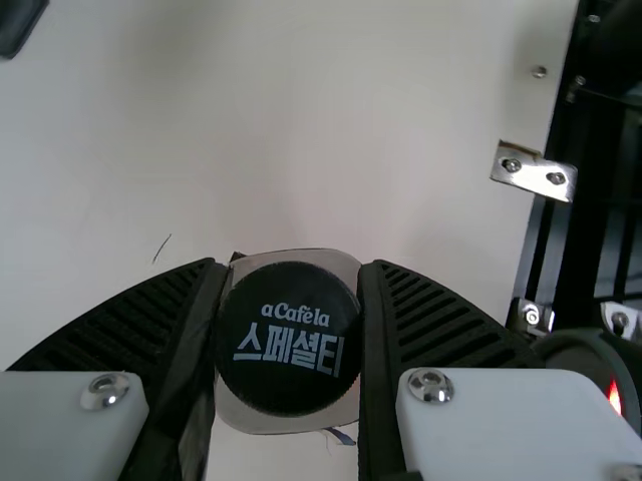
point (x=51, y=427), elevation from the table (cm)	24.5
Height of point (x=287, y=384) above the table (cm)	21.0
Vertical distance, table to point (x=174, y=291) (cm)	20.5
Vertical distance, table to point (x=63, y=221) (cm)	0.0
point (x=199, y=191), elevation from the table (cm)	0.0
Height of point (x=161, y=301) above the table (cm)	20.9
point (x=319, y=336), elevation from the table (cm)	20.9
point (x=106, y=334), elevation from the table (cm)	22.0
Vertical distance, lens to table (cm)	31.0
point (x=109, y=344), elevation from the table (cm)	22.4
